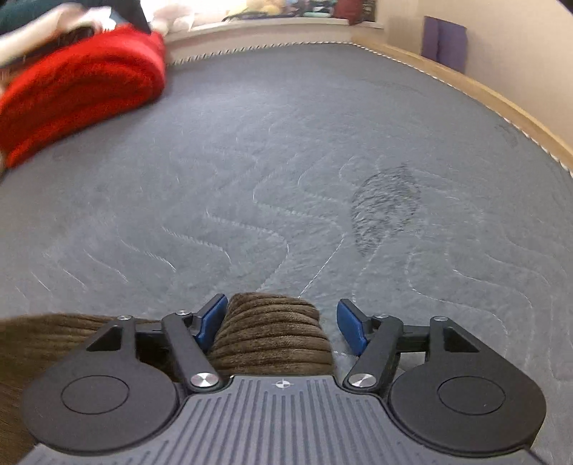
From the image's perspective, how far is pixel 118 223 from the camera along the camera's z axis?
0.268 meters

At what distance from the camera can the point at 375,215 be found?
251 mm

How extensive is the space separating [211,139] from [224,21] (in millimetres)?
1079

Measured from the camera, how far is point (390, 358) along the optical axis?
68 mm

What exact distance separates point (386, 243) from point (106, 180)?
0.382 meters

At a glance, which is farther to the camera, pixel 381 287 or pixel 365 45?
pixel 365 45

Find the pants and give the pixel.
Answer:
[268, 329]

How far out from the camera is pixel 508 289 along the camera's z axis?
0.180m

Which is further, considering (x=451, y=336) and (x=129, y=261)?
(x=129, y=261)

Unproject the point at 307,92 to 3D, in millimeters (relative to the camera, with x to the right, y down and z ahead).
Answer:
(55, -308, 493)

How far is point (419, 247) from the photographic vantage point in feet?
0.726

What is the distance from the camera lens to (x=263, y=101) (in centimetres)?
46.9

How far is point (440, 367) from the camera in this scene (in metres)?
0.057

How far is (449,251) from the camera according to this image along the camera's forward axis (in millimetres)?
215

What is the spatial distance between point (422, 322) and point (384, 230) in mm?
95

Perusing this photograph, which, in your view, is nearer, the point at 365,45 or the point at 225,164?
the point at 225,164

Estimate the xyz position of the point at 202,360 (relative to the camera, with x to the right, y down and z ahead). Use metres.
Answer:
(-0.022, 0.033, 0.067)

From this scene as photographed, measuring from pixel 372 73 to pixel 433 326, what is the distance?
2.454ft
